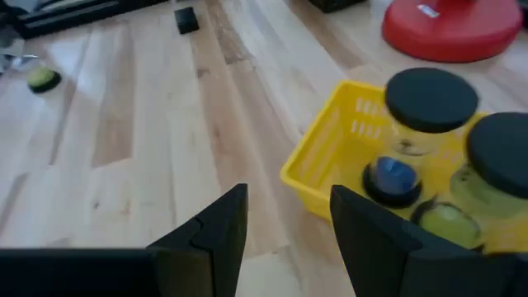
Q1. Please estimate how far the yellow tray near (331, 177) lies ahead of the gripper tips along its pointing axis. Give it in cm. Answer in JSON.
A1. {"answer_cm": 11.8}

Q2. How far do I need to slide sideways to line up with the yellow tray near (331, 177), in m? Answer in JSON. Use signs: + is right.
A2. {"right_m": 0.048}

